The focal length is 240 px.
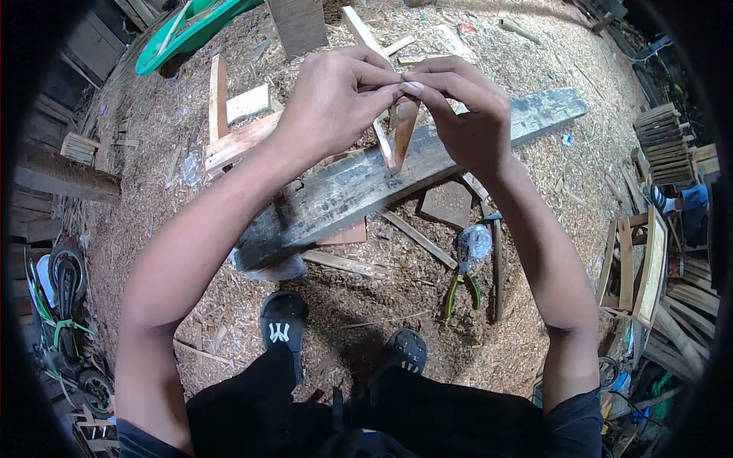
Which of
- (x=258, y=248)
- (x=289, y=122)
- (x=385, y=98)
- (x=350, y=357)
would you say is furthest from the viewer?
(x=350, y=357)

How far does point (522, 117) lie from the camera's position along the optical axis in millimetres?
459

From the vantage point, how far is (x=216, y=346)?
52.9cm

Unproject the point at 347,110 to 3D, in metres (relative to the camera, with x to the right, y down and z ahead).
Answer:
(-0.017, -0.094, 0.157)

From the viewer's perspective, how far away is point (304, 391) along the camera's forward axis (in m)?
0.528

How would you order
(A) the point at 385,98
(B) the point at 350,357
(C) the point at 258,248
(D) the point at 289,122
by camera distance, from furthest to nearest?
(B) the point at 350,357 > (C) the point at 258,248 > (A) the point at 385,98 > (D) the point at 289,122

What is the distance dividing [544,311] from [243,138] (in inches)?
15.99

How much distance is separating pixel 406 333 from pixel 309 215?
1.192 feet

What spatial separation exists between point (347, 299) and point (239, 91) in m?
0.659

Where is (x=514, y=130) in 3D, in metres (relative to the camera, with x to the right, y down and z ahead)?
(0.357, -0.262, 0.456)

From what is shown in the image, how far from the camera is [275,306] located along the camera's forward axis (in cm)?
51.3

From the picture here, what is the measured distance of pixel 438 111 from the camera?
0.591 feet

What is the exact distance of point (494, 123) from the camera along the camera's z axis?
0.511 feet

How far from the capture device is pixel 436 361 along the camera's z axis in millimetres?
564

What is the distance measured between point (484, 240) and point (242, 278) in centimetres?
61.8

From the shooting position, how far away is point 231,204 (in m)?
0.156

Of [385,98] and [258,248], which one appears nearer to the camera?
[385,98]

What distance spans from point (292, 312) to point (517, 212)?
0.499 m

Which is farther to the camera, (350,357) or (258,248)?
(350,357)

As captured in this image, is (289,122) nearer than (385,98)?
Yes

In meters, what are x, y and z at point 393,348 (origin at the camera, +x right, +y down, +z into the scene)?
(0.059, 0.279, 0.533)

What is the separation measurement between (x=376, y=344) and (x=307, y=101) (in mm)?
546

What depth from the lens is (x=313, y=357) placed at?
53.5cm
